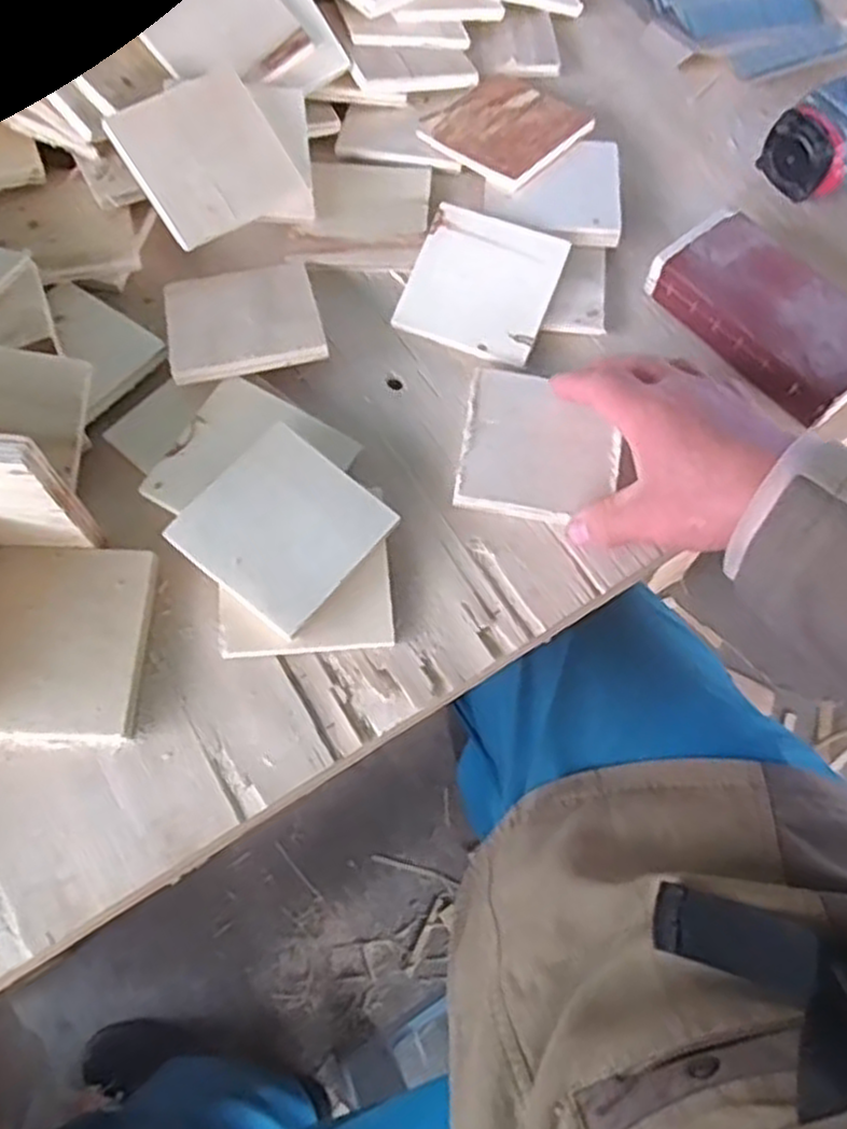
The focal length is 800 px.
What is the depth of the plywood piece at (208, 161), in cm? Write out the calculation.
Endpoints: (119, 156), (303, 108)
Physical span ≈ 12.4 cm
Span in pixels = √((303 − 119)² + (156 − 108)²) = 190 px
Distance from the camera = focal length × physical span ÷ span in pixels = 800 × 12.4 ÷ 190 = 52.2 cm
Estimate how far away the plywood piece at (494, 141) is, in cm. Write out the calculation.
Endpoints: (416, 134), (594, 119)
Physical span ≈ 13.1 cm
Span in pixels = √((594 − 416)² + (134 − 119)²) = 179 px
Distance from the camera = focal length × physical span ÷ span in pixels = 800 × 13.1 ÷ 179 = 58.5 cm
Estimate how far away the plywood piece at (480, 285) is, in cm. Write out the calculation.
Endpoints: (415, 260), (549, 308)
Physical span ≈ 9.4 cm
Span in pixels = √((549 − 415)² + (308 − 260)²) = 142 px
Distance from the camera = focal length × physical span ÷ span in pixels = 800 × 9.4 ÷ 142 = 53.0 cm
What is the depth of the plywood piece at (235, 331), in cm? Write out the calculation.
Endpoints: (167, 337), (319, 310)
Physical span ≈ 10.0 cm
Span in pixels = √((319 − 167)² + (337 − 310)²) = 154 px
Distance from the camera = focal length × physical span ÷ span in pixels = 800 × 10.0 ÷ 154 = 51.9 cm
